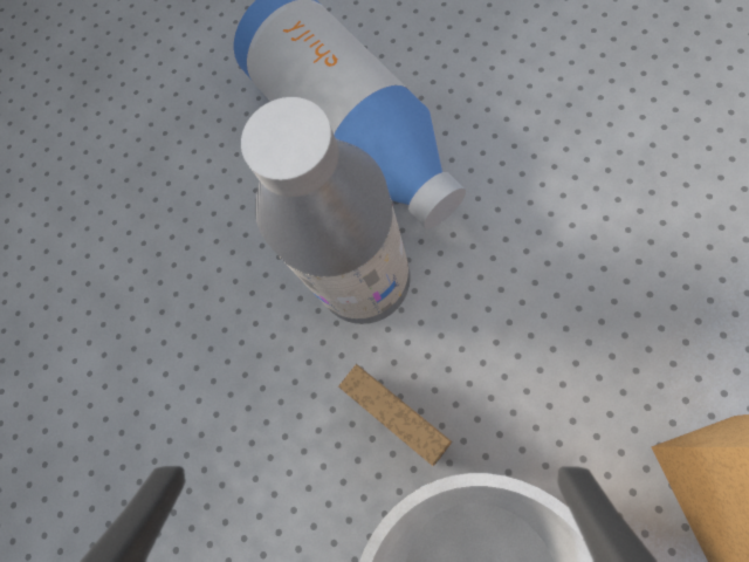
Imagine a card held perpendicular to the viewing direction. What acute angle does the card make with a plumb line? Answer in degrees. 72
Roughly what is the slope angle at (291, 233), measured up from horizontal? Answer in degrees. 65
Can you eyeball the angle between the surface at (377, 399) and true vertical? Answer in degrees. 90
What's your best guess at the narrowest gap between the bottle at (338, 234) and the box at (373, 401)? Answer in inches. 1
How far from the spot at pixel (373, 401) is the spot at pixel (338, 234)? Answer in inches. 4
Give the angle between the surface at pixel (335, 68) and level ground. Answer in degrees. 3
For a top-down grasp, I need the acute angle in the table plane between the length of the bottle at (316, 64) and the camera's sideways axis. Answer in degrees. 51
